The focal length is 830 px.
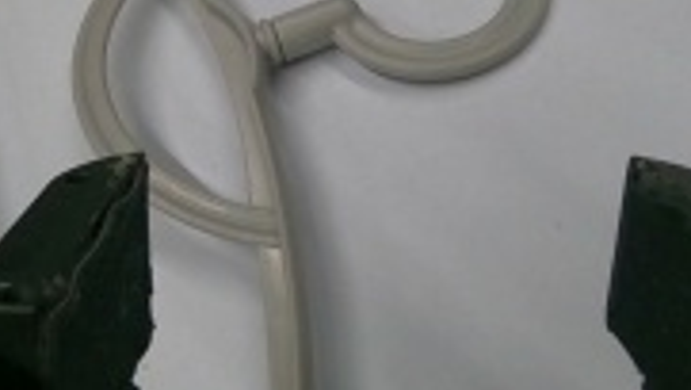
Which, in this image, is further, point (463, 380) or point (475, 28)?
point (475, 28)

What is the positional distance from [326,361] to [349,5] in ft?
0.322

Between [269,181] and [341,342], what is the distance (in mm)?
44

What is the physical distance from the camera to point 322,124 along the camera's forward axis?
0.733 ft

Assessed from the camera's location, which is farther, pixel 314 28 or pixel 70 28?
pixel 70 28

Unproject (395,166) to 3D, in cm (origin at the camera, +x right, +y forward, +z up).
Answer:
(1.2, 21.3, 0.8)

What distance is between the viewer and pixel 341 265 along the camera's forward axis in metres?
0.201

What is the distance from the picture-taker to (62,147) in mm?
237

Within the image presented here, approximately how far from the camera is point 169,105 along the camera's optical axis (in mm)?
236

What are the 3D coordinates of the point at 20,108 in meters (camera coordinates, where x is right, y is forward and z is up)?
(-0.100, 0.248, 0.026)

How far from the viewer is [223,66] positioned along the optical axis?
228 millimetres

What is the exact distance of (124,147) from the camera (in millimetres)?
217

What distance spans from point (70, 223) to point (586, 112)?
6.13 inches

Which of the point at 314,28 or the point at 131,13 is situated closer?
the point at 314,28

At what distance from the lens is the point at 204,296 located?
205 millimetres

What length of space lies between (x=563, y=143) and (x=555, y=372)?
0.057 meters

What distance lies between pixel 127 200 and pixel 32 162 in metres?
0.163

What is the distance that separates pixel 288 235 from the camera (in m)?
0.200

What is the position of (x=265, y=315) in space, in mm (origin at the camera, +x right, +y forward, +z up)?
(-19, 199, -28)

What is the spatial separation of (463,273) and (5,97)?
15.2 cm

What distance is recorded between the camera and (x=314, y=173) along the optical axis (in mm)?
216

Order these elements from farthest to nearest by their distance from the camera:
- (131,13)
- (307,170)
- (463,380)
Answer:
(131,13), (307,170), (463,380)

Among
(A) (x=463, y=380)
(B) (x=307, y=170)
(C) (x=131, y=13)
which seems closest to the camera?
(A) (x=463, y=380)
